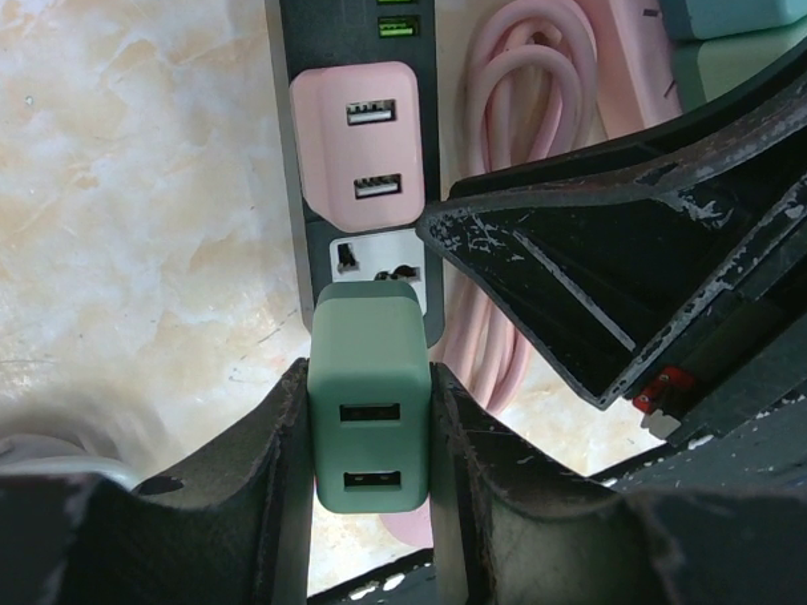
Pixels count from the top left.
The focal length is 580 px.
<question>What's farther from the viewpoint: the black power strip located at (342, 23) or the pink power strip located at (640, 103)?
a) the black power strip b) the pink power strip</question>
<answer>b</answer>
<question>Hey, how wide's the pink USB charger plug located at (354, 101)?
a) 3.1 cm b) 1.5 cm c) 0.4 cm d) 0.7 cm</question>
<answer>a</answer>
<question>Could you estimate how far the pink USB charger plug located at (354, 101) is from the camera?
a) 56.2 cm b) 13.6 cm c) 113.9 cm d) 27.7 cm</question>
<answer>b</answer>
<question>What distance is there between the pink USB charger plug located at (354, 101) and the pink power strip located at (640, 103)?
a) 58.7 cm b) 27.7 cm c) 6.1 cm d) 13.0 cm</question>
<answer>d</answer>
